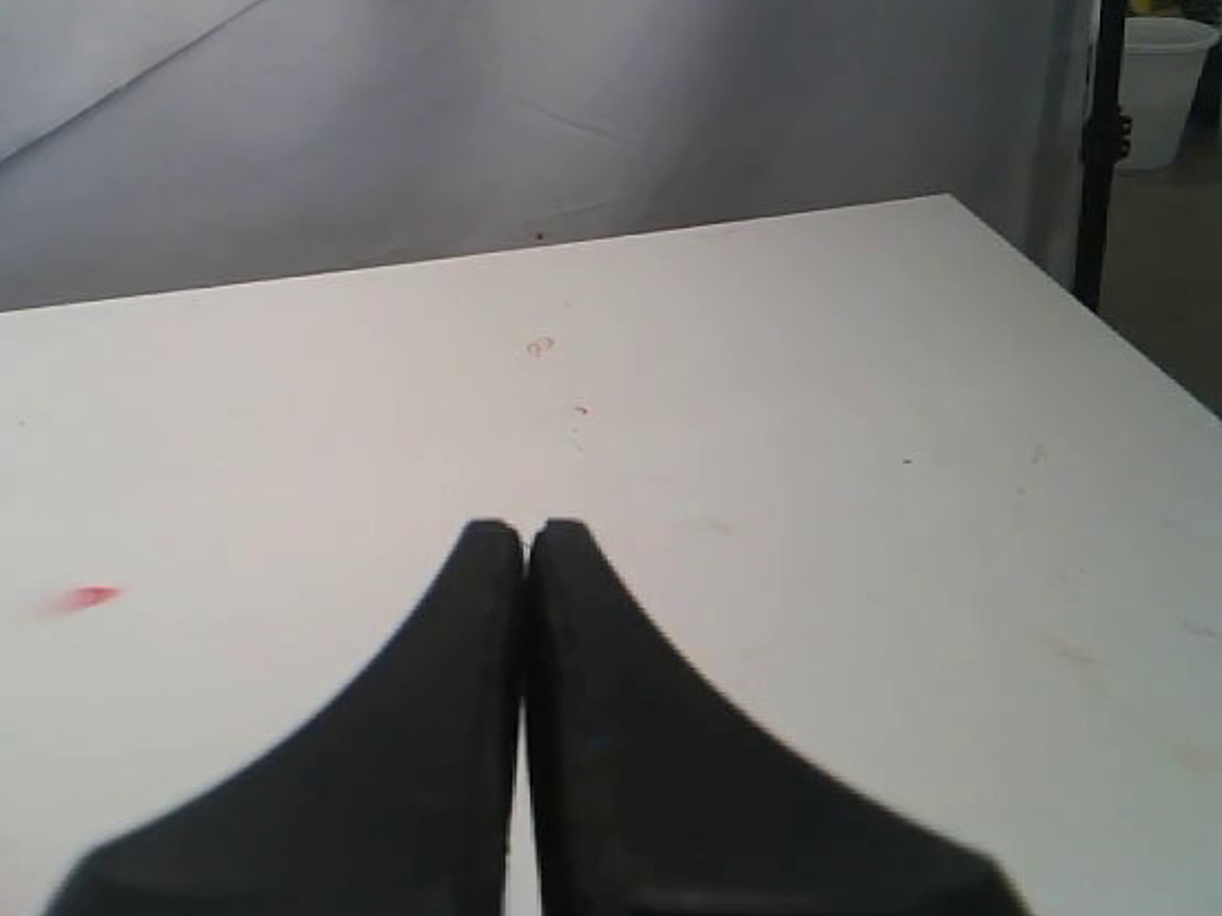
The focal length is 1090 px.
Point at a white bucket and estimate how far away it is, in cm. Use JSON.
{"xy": [1165, 49], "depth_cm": 241.4}
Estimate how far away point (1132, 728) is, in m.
0.338
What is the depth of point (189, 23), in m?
0.885
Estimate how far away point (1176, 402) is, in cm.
48.1
